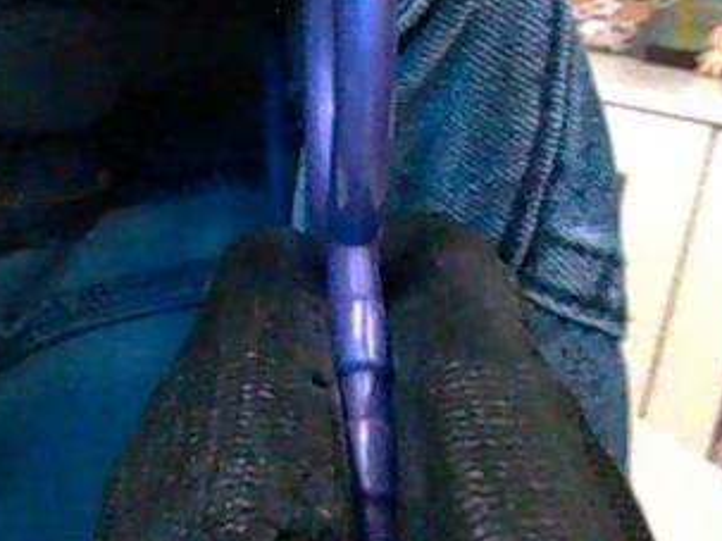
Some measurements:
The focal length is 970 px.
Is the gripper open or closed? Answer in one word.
Closed
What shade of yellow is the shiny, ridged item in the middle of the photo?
It's purple, not yellow
I'd like the distance from the camera to pixel (558, 246).
about 122 millimetres
I want to know how far the purple shaft @ (349, 1) is from the camera.
about 83 millimetres
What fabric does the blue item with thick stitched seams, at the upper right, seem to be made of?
Denim
